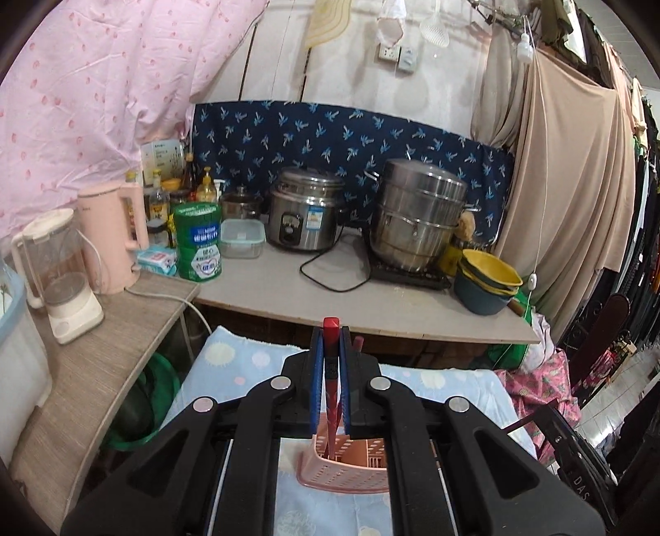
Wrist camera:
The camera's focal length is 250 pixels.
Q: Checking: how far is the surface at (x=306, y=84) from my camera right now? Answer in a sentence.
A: The surface at (x=306, y=84) is at a depth of 899 millimeters.
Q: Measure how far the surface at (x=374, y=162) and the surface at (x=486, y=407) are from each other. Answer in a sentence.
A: The 3D distance between the surface at (x=374, y=162) and the surface at (x=486, y=407) comes to 928 millimeters.
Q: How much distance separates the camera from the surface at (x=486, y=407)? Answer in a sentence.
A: From the viewpoint of this photo, the surface at (x=486, y=407) is 419 millimeters away.
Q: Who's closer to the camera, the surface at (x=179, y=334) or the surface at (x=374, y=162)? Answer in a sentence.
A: For the surface at (x=179, y=334) versus the surface at (x=374, y=162), closer to the camera is the surface at (x=179, y=334).
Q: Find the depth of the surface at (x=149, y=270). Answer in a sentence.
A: The surface at (x=149, y=270) sits 547 millimeters from the camera.
